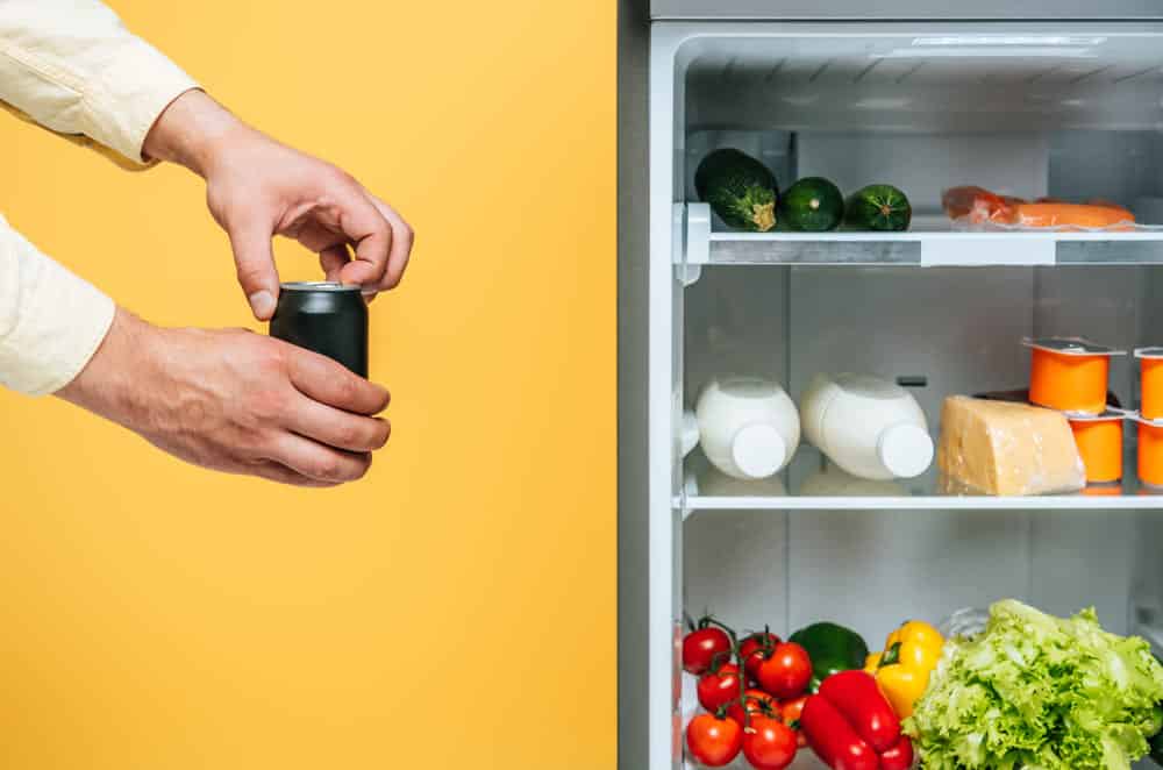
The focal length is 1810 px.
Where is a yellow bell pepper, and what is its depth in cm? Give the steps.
Position in the image: (906, 664)
Endpoints: (892, 708), (924, 621)
Size in the image = sqrt((924 - 892)**2 + (708 - 621)**2) = 93 px
True size ~ 7.8 cm
Distance = focal length * true size / size in the image = 1810 * 7.8 / 93 = 151.8 cm
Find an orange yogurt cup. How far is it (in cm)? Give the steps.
Position in the image: (1069, 373)
Endpoints: (1030, 362), (1106, 386)
Size in the image = sqrt((1106 - 1030)**2 + (386 - 362)**2) = 80 px
True size ~ 6.7 cm
Distance = focal length * true size / size in the image = 1810 * 6.7 / 80 = 151.6 cm
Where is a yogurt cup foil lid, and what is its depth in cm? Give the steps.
Position in the image: (1071, 347)
Endpoints: (1021, 341), (1126, 353)
Size in the image = sqrt((1126 - 1021)**2 + (353 - 341)**2) = 106 px
True size ~ 9.0 cm
Distance = focal length * true size / size in the image = 1810 * 9.0 / 106 = 153.7 cm
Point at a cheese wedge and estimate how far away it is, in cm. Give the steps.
Position in the image: (1006, 449)
Endpoints: (941, 437), (1082, 462)
Size in the image = sqrt((1082 - 941)**2 + (462 - 437)**2) = 143 px
True size ~ 11.7 cm
Distance = focal length * true size / size in the image = 1810 * 11.7 / 143 = 148.1 cm
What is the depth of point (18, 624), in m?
1.803
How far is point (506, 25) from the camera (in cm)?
174.9
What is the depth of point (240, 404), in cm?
117.6
